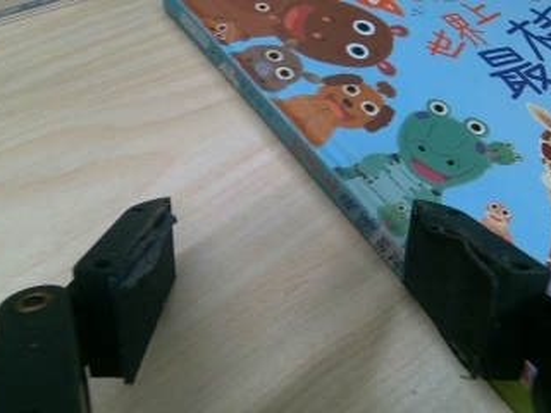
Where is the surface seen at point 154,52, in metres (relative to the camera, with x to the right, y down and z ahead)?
(-0.049, -0.062, 0.147)

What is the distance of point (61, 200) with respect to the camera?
0.357ft

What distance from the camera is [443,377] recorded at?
3.94 inches

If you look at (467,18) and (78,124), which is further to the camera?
(467,18)

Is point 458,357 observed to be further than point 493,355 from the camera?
Yes

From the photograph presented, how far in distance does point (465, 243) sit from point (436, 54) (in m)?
0.108

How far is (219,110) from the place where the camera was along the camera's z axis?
0.136m

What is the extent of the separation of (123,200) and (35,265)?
0.097 ft

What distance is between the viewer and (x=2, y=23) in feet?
0.469

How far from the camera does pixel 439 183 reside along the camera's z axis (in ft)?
0.397

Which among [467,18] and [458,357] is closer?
[458,357]

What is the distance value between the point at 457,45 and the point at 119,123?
5.45 inches

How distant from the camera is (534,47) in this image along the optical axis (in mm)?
164

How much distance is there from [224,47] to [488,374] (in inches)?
5.05

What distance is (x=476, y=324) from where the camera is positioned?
72mm

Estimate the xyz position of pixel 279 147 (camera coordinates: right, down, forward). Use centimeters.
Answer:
(0.1, -2.1, 13.2)

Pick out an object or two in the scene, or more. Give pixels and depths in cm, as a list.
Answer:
- book (445, 110): 13.7 cm

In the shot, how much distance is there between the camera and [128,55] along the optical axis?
0.473ft
